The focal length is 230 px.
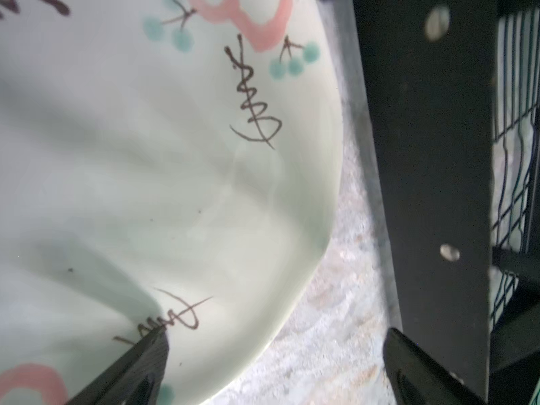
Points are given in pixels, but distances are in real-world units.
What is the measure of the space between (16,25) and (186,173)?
63 mm

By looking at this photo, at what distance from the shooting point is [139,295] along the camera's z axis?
10.0 centimetres

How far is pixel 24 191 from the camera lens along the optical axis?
0.078 metres

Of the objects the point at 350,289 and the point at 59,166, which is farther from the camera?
the point at 350,289

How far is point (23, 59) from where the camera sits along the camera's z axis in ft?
0.241

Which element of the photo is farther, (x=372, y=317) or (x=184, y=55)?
(x=372, y=317)

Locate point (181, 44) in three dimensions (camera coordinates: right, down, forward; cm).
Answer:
(-3.5, -5.8, 9.2)

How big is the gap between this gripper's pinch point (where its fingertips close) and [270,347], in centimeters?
5.6

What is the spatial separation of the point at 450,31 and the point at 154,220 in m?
0.132

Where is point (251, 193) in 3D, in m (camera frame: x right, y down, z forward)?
(-0.010, -0.004, 0.120)

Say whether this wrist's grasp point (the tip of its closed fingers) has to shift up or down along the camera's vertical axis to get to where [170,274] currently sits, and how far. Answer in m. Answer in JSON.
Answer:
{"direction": "up", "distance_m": 0.022}

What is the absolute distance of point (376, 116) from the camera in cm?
11.6

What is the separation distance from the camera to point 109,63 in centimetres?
8.3

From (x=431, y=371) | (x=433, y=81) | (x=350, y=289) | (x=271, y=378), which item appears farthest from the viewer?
(x=350, y=289)

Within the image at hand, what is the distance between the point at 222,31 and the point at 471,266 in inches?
5.82

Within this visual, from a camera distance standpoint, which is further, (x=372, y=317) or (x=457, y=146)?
(x=372, y=317)

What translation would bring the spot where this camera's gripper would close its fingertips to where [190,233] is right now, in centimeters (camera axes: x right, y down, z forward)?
(-3.8, -3.9, 1.5)

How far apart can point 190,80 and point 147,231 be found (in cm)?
6.2

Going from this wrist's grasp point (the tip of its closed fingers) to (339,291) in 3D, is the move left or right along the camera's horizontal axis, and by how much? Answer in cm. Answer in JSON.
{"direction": "right", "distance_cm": 4.9}

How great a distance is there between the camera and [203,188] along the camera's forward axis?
0.107 m

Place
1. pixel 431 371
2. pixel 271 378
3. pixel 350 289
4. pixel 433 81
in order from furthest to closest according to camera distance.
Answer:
pixel 350 289
pixel 271 378
pixel 433 81
pixel 431 371

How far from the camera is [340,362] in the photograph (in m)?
0.176

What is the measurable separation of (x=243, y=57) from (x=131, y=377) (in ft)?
0.395

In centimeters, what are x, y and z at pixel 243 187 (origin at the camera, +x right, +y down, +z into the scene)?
(-1.3, -0.7, 11.7)

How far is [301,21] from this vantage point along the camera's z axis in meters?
0.109

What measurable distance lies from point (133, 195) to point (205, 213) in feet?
0.101

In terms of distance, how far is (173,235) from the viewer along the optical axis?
4.10 inches
